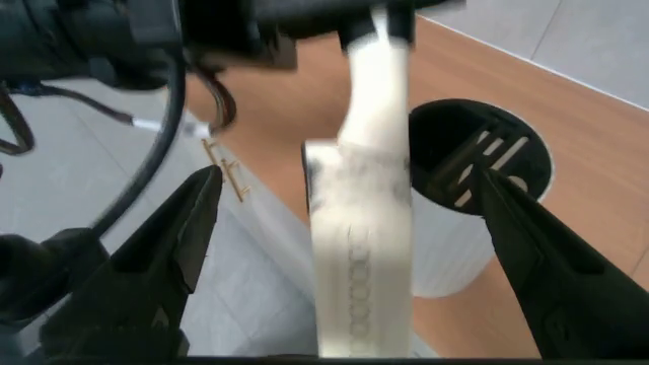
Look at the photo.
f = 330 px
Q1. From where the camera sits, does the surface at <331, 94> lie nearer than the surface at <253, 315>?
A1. yep

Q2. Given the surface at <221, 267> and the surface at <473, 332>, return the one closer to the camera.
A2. the surface at <473, 332>

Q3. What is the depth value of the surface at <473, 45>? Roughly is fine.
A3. 71 centimeters

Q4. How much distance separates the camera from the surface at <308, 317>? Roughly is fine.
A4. 111 centimeters

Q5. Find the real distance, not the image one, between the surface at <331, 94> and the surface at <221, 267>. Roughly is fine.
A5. 90 centimeters

